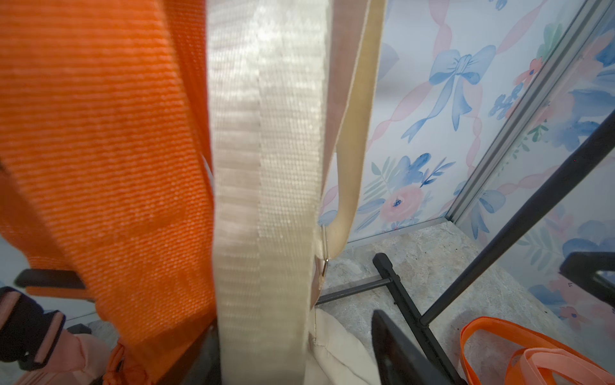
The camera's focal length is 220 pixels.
The orange strap at (x=107, y=202) is how far from the camera? [m]
0.057 metres
On which side, left or right, of the fingers is the orange strap at (x=107, y=202)?
left
how far should the hand go to the side and up or down to be in front of the beige strap at (x=267, y=38)
[m]
left by 0.008 metres, up by 0.096 metres
